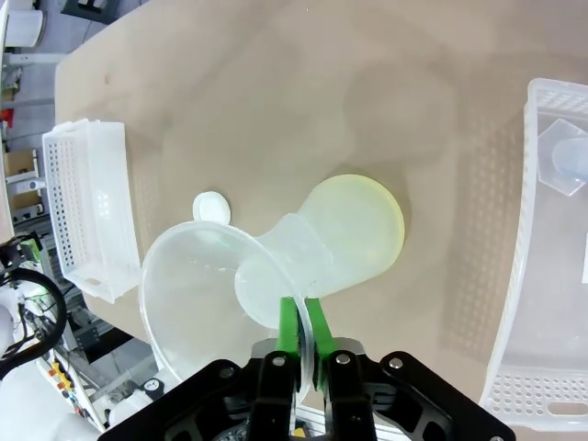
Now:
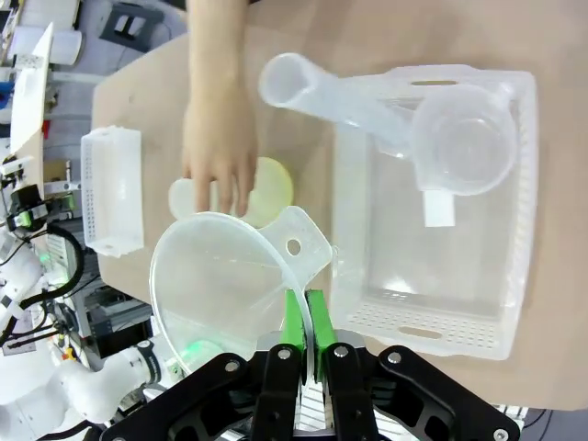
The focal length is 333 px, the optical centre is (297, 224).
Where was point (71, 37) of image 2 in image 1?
[30, 16]
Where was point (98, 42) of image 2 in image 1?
[61, 19]
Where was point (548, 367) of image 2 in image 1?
out of view
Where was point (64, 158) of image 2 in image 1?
[30, 147]
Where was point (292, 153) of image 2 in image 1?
[401, 168]
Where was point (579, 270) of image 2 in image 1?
out of view
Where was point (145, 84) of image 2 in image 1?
[128, 56]
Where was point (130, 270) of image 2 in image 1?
[126, 306]
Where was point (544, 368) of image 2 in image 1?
out of view
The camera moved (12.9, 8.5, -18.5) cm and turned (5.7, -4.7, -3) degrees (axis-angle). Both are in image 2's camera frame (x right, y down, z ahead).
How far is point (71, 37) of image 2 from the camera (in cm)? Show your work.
In image 1: (30, 16)
Lens distortion: too large to triangulate
Estimated depth ~ 238.4 cm
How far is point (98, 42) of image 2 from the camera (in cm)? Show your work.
In image 1: (61, 19)
Lens distortion: too large to triangulate
Estimated depth ~ 237.8 cm
